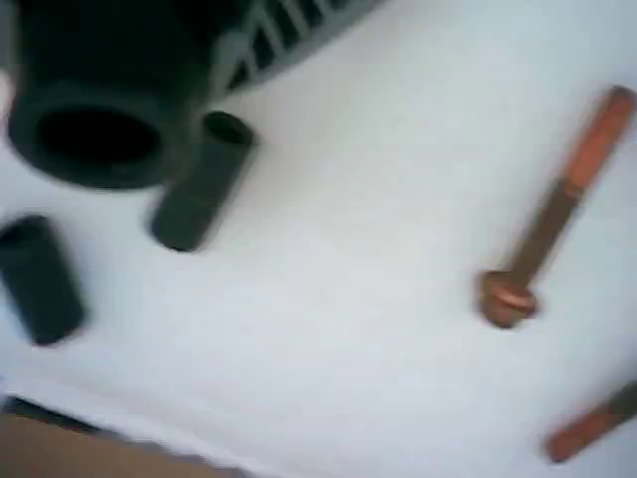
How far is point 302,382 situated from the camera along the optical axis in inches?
8.01

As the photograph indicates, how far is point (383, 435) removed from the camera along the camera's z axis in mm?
211

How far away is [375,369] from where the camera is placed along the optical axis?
197 millimetres

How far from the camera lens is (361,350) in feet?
0.636

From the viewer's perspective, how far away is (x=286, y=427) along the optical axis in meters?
0.213

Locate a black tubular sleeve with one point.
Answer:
(202, 187)

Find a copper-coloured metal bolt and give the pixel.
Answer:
(552,214)

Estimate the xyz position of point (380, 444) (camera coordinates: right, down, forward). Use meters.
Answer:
(0.032, 0.100, 0.213)

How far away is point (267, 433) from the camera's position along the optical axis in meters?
0.215

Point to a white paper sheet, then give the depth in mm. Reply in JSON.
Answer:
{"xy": [349, 329], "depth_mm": 189}

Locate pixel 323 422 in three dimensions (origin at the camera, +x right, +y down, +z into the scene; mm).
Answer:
(5, 89, 211)

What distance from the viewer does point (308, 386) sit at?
0.670ft

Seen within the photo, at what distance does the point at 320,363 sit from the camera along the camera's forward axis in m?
0.198
